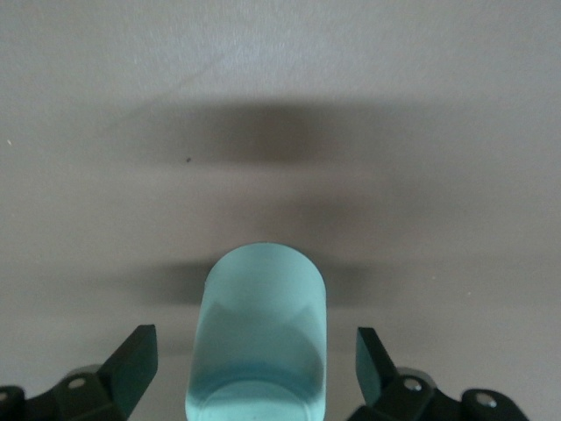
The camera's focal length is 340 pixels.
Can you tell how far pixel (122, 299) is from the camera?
8.1in
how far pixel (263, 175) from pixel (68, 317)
6.0in
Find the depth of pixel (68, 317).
8.3in
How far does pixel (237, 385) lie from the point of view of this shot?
4.5in
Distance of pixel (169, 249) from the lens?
7.7in
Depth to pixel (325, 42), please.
6.2in
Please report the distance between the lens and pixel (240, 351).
5.0in
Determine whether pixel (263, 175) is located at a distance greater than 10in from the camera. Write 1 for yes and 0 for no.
0
